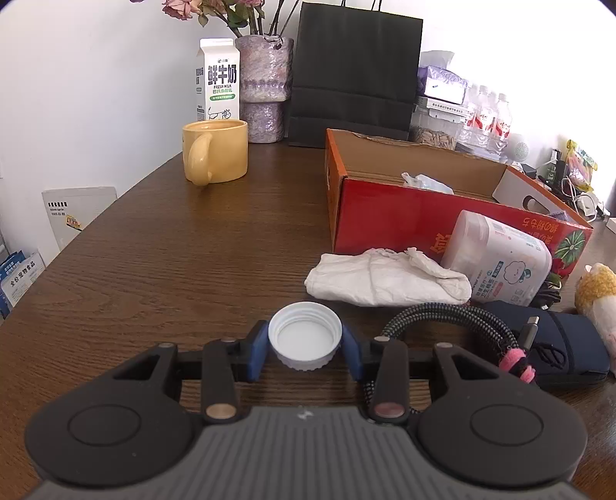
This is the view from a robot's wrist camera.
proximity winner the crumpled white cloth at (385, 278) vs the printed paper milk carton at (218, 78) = crumpled white cloth
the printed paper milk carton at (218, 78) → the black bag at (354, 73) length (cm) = 26.6
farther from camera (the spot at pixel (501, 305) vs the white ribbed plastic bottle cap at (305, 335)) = spot at pixel (501, 305)
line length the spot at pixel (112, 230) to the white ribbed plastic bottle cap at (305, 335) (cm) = 25.3
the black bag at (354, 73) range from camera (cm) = 48.6
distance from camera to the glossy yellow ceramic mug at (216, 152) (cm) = 34.3
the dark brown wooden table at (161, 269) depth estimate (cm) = 21.6
